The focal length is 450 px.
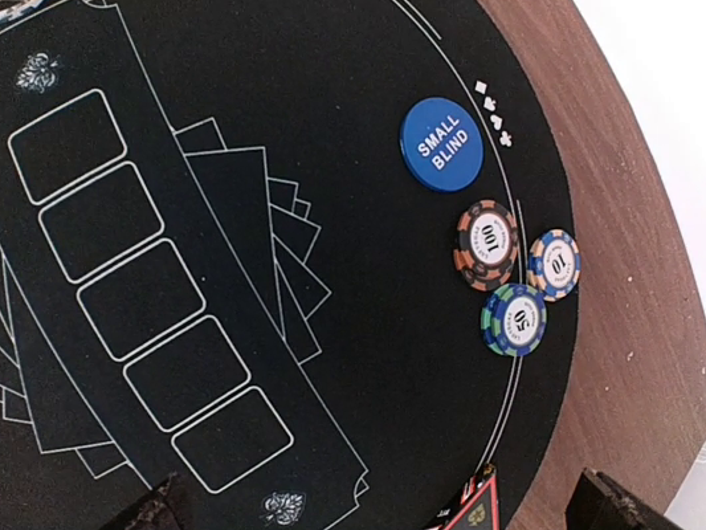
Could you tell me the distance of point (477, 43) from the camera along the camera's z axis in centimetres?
23.2

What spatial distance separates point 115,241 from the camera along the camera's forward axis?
0.530 feet

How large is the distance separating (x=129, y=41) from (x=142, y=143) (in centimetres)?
4.8

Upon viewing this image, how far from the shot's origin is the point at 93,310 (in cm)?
15.8

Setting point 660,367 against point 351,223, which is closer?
point 351,223

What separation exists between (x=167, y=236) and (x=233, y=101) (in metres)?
0.063

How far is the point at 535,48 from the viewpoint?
254 millimetres

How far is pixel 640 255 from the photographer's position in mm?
295

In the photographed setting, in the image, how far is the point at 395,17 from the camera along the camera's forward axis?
0.211 metres

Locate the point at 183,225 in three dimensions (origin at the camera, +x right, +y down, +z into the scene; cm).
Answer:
(-6.8, -1.6, 17.3)

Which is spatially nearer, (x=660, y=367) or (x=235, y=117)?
(x=235, y=117)

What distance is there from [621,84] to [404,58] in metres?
0.209

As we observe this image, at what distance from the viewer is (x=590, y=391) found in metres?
0.270

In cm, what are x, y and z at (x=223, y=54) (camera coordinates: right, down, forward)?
(-5.8, -9.2, 17.8)

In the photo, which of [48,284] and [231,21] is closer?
[48,284]

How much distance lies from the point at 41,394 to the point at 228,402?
0.081m

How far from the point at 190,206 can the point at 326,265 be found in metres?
0.064

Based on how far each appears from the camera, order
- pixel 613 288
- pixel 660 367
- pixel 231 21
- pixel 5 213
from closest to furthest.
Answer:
pixel 5 213, pixel 231 21, pixel 613 288, pixel 660 367

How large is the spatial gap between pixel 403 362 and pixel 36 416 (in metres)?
0.168

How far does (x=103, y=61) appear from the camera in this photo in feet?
0.516

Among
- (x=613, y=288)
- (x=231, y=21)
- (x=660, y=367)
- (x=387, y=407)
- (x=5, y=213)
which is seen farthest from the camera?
(x=660, y=367)

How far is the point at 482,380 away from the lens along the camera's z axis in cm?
23.0

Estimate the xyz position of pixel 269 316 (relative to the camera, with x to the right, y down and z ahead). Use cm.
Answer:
(-3.5, 2.1, 18.6)
